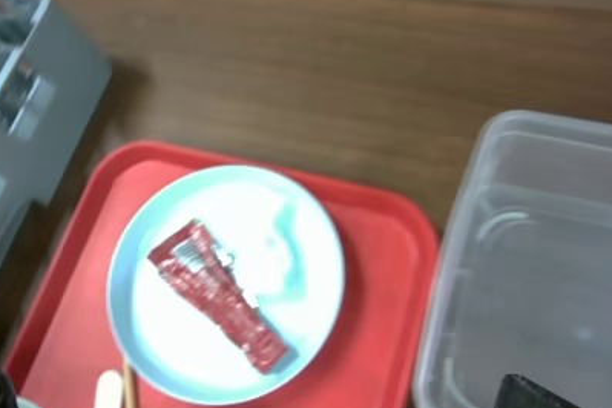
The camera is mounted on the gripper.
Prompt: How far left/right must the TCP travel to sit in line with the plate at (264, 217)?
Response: Right by 0.6 centimeters

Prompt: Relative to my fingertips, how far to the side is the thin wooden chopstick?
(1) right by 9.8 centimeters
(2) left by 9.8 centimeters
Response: (2)

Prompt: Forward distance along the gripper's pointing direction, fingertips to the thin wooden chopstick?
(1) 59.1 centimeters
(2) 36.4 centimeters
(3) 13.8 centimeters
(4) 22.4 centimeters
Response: (4)

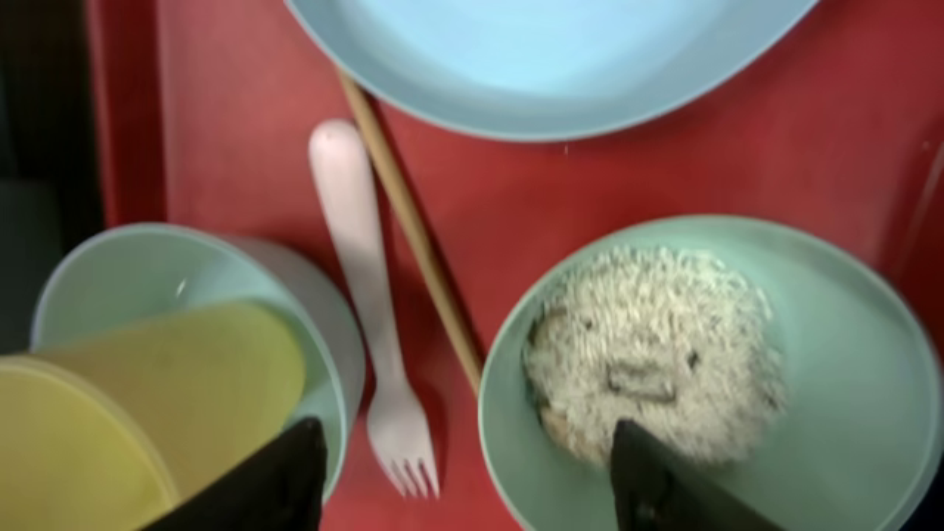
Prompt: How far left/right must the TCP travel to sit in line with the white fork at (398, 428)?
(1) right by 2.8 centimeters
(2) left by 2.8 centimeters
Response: (2)

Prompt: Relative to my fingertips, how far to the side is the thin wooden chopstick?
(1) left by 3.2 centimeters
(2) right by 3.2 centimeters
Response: (1)

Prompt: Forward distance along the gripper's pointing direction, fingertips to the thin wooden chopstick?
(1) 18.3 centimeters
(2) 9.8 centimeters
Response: (2)

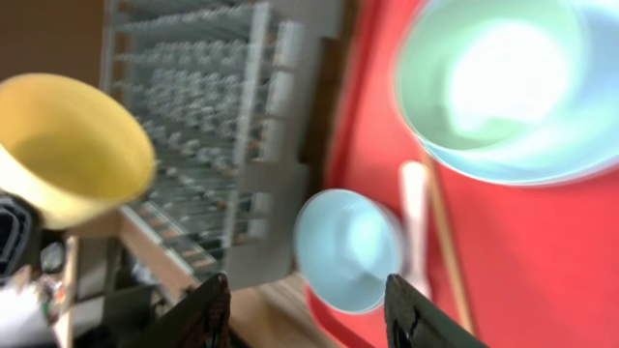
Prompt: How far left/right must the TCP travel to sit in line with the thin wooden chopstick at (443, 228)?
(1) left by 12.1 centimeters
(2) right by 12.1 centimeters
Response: (2)

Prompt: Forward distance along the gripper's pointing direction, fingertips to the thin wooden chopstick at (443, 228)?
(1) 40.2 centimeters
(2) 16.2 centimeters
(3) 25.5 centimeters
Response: (2)

